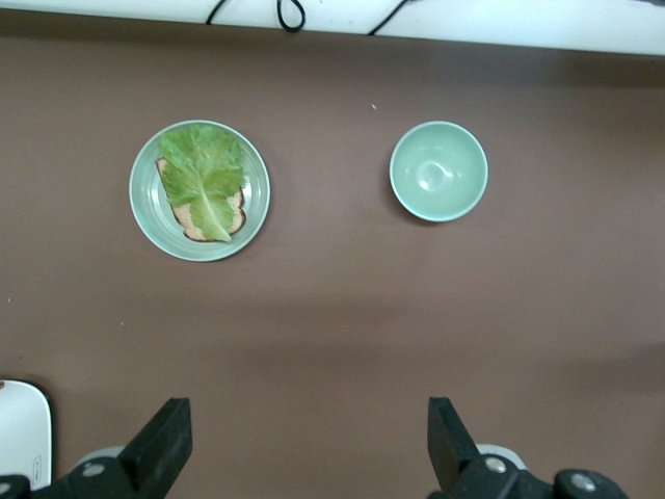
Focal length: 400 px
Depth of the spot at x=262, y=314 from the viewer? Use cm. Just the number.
60.3
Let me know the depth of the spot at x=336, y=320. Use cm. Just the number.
60.5
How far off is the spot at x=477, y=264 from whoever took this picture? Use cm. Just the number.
60.6
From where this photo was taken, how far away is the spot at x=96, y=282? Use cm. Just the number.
59.4
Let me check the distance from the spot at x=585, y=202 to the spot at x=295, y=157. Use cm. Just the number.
44.2
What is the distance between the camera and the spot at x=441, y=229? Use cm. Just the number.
60.2
